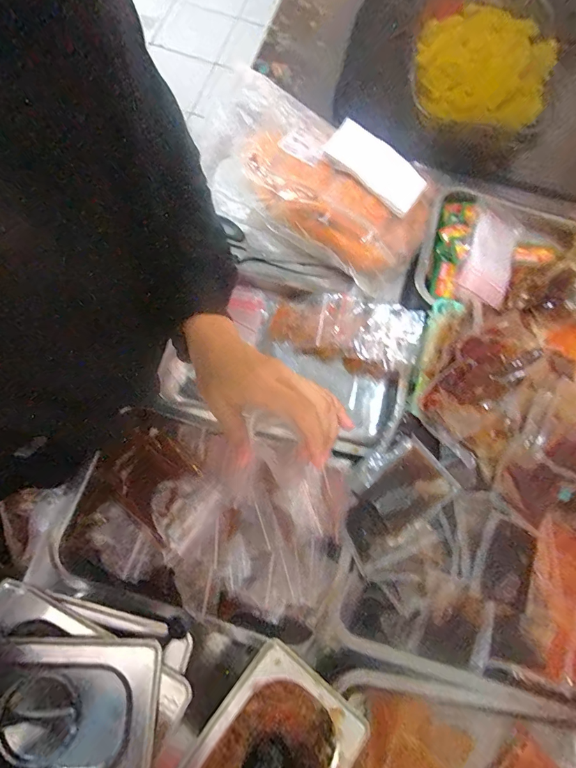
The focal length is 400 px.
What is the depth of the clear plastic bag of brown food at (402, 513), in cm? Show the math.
Edges: (353, 550), (457, 483)
Real span ≈ 13.1 cm
Span in pixels = √((457 - 353)² + (550 - 483)²) = 124 px
Depth = focal length × real span / span in pixels = 400 × 13.1 / 124 = 42.3 cm
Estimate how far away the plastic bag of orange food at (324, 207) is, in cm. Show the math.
Edges: (200, 129), (411, 261)
Real span ≈ 34.7 cm
Span in pixels = √((411 - 200)² + (261 - 129)²) = 249 px
Depth = focal length × real span / span in pixels = 400 × 34.7 / 249 = 55.7 cm
